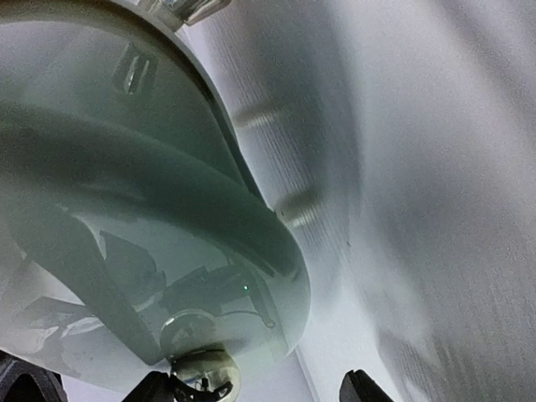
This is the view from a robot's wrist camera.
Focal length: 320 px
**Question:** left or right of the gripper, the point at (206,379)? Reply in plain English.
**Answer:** With respect to the fingers, the point at (206,379) is located on the left.

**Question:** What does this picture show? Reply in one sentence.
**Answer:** It is a close view of a glossy, pale greenish-grey object with a rounded edge and a shiny round metal part, next to a whitish surface with soft shadows.

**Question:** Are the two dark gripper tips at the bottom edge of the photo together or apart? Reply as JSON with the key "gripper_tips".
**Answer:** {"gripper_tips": "apart"}

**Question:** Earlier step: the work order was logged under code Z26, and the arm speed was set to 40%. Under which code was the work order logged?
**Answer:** Code Z26

